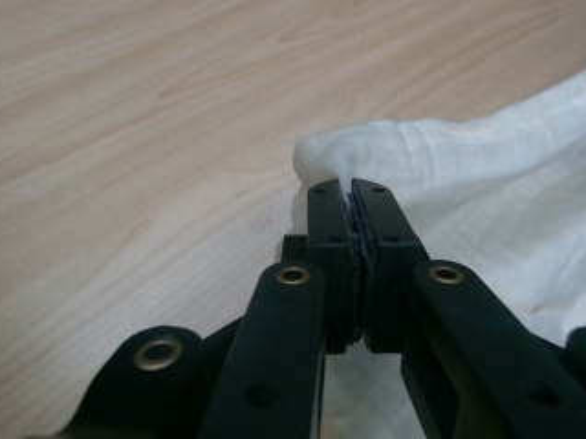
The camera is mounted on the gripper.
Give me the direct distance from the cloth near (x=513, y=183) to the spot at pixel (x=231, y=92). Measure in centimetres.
14.8cm
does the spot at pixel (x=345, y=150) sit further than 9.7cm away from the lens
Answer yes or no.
yes
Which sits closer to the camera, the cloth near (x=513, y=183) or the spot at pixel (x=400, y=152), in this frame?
the spot at pixel (x=400, y=152)
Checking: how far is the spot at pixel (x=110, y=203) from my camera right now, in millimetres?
185mm
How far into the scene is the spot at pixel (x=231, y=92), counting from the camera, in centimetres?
21.6cm
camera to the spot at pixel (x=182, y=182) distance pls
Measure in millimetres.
190mm
